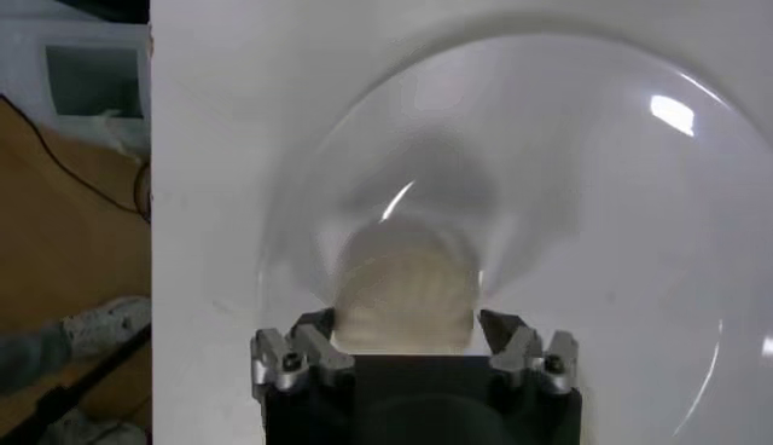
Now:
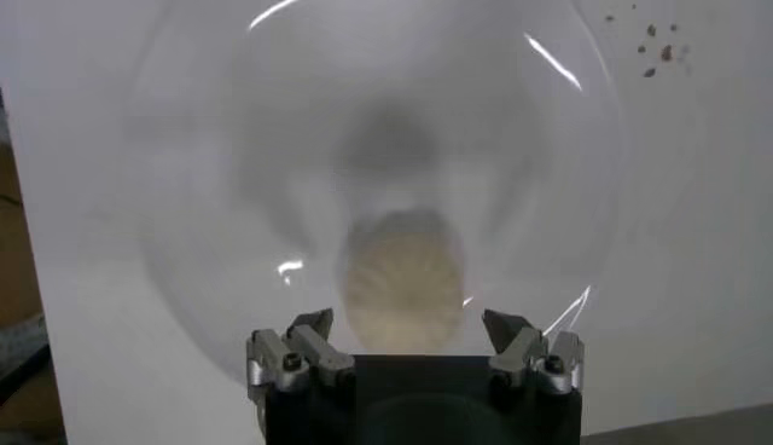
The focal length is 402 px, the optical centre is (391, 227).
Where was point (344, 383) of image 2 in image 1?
on the gripper
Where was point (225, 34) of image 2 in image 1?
[379, 138]
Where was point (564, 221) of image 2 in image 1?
[721, 381]
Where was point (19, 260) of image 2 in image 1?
[102, 251]
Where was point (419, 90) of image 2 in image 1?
[576, 216]
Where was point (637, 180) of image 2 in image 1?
out of view
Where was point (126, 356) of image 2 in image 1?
out of view
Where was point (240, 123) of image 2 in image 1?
[379, 230]
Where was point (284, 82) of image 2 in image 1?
[431, 193]
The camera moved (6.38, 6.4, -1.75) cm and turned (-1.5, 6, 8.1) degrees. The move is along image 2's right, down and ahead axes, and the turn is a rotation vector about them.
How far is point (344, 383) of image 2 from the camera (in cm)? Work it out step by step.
Same point in image 1: it moves with the camera, so can't triangulate
Estimated depth ~ 14.7 cm
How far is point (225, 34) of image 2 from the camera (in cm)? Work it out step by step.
Same point in image 1: (379, 138)
Lens distortion: small
Corrected for the turn = (379, 138) rotated by (1.5, -6, -8.1) degrees = (323, 132)
Parallax in x = 323 - 225 = 98 px
Pixels from centre = 323 - 391 = -68 px
Depth = (focal length * move right - pixels from centre * move ahead) / parallax = (402 * 6.38 - (-68) * (-1.75)) / 98 = (2564.76 - 119) / 98 = 2445.76 / 98 = 25.0 cm
